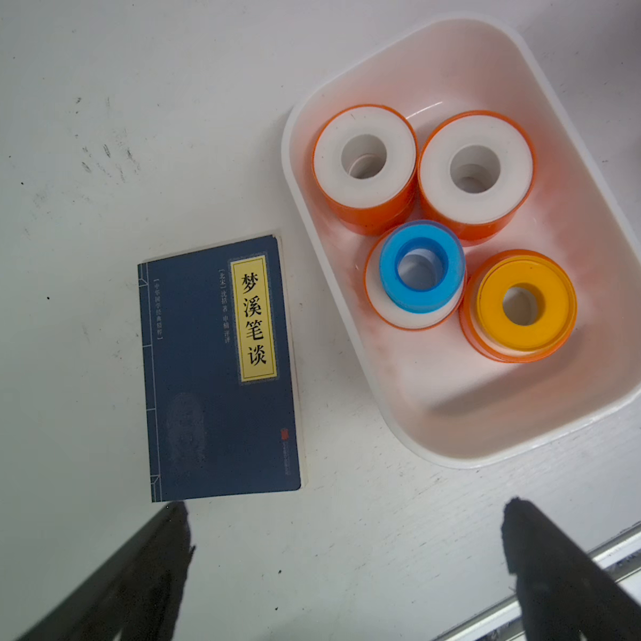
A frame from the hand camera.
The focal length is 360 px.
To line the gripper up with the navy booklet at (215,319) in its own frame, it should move 5 inches to the left and 2 inches down.
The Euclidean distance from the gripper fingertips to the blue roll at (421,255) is 7 inches.
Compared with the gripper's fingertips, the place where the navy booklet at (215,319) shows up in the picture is higher.
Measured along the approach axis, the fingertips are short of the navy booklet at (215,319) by 8 inches.
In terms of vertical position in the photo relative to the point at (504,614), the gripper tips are further up.
